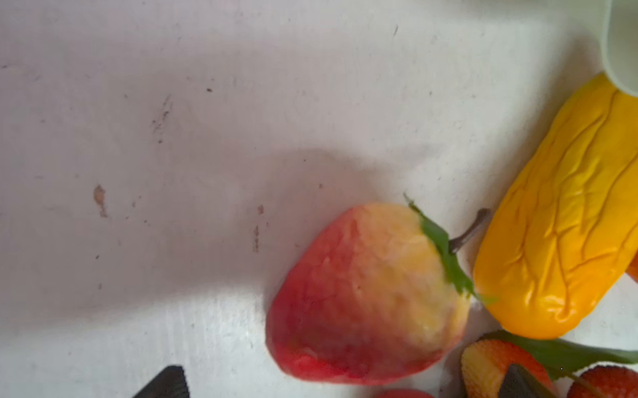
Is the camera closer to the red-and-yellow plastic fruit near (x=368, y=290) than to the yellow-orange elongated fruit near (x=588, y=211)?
Yes.
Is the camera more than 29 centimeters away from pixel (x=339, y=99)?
No.
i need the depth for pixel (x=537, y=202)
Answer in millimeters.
138 millimeters.
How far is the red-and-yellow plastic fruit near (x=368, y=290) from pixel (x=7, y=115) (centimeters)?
12.9 centimeters.
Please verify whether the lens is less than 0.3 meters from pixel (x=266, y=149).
Yes.
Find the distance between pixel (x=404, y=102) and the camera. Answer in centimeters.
14.3 centimeters.
